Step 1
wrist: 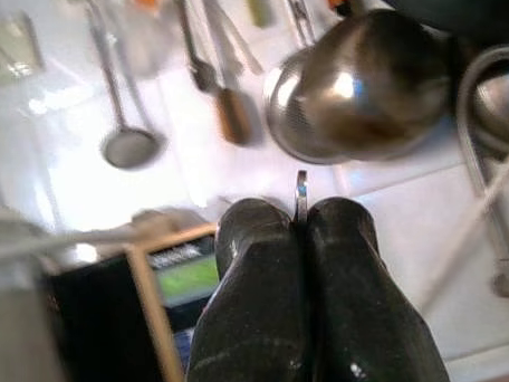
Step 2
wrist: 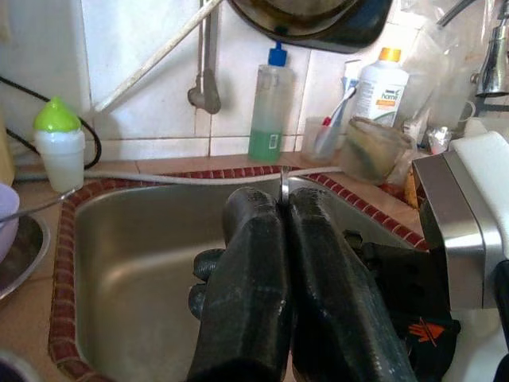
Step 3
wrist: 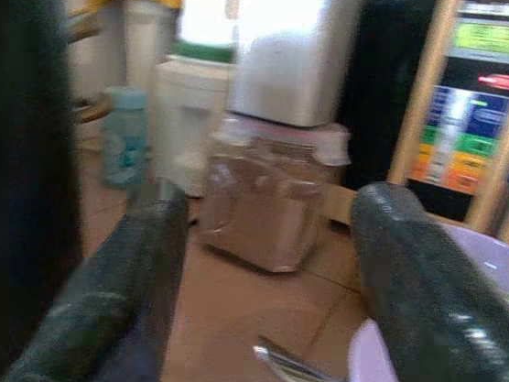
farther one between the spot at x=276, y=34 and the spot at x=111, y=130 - the spot at x=111, y=130
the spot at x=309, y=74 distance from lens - 29.7 centimeters
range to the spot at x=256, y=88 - 32.1 centimeters
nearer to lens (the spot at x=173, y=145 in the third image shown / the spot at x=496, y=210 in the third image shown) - the spot at x=496, y=210 in the third image shown
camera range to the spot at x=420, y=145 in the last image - 39.2 centimeters
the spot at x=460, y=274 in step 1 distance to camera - 56.5 centimeters
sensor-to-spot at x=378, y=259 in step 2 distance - 14.2 centimeters
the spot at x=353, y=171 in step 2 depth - 58.1 centimeters
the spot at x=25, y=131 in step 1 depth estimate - 62.6 centimeters
